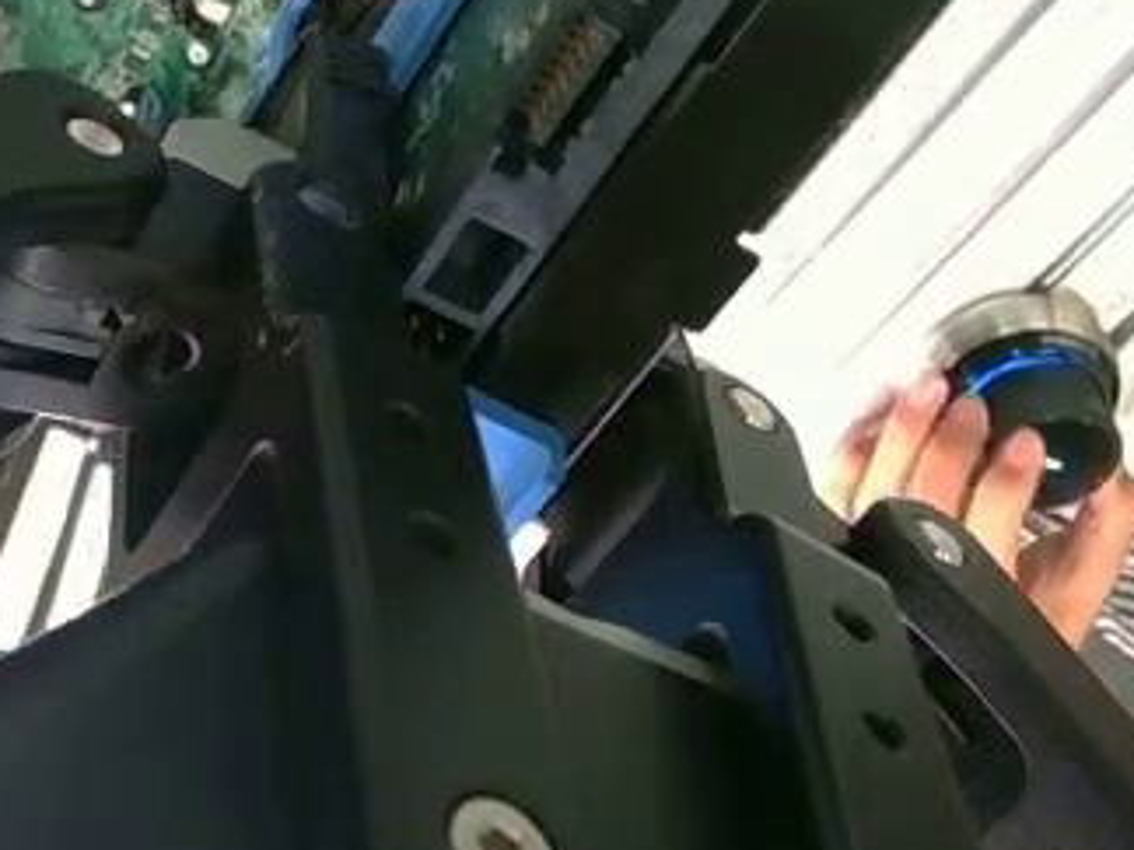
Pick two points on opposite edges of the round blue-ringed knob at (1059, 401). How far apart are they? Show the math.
Real size ≈ 7.3 cm
Endpoints: (982, 297), (1112, 471)
Size in the image = √((1112 − 982)² + (471 − 297)²) = 217 px
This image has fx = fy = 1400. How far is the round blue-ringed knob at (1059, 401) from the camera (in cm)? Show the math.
Depth = focal length × real size / size in the image = 1400 × 7.3 / 217 = 47.1 cm
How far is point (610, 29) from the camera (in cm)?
11.2
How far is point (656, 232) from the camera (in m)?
0.12
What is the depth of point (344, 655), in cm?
6.9
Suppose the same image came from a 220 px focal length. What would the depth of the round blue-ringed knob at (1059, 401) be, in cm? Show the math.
Depth = focal length × real size / size in the image = 220 × 7.3 / 217 = 7.4 cm
